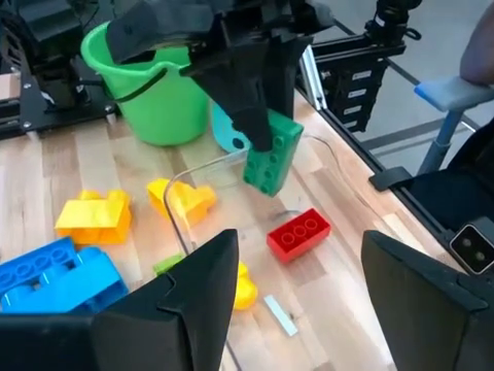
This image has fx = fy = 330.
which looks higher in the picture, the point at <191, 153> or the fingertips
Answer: the point at <191, 153>
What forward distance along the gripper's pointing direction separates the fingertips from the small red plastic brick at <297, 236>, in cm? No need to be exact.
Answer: 22cm
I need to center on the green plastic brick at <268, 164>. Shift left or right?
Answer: left
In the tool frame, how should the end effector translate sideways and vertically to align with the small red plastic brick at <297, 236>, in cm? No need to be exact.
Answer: right by 1cm / down by 11cm
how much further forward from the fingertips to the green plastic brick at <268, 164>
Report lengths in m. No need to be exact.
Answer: 0.15m
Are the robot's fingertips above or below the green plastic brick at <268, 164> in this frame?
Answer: below
